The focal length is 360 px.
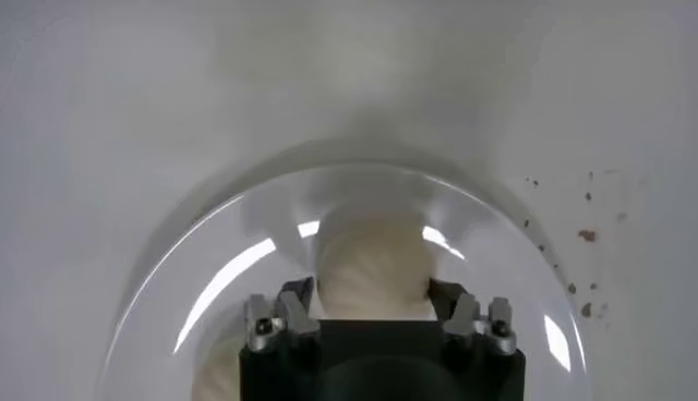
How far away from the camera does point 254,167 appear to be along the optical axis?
0.24 metres

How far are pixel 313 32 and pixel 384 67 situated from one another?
0.05m

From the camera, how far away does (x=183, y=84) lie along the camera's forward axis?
0.783ft

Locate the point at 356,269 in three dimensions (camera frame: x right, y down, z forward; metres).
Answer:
(0.002, 0.040, 0.224)

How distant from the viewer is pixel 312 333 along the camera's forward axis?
149mm

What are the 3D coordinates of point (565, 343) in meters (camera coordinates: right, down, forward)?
(0.147, 0.096, 0.248)

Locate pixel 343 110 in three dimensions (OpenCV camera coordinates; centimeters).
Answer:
(-0.7, -6.4, 24.7)

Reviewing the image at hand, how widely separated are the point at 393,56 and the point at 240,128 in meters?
0.12

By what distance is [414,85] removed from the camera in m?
0.25

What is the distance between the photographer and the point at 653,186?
27.1 centimetres

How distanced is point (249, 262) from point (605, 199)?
259mm

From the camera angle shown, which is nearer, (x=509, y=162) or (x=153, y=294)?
(x=153, y=294)

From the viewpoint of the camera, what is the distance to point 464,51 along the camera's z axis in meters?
0.26

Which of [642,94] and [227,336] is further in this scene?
[642,94]

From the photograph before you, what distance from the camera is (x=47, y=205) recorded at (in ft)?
0.76

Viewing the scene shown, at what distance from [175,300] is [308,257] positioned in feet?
0.28

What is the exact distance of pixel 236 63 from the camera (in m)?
0.24

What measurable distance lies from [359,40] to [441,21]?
6.0cm

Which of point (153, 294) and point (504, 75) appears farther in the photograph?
point (504, 75)

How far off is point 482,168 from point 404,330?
0.14 meters

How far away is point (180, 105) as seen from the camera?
0.24 meters
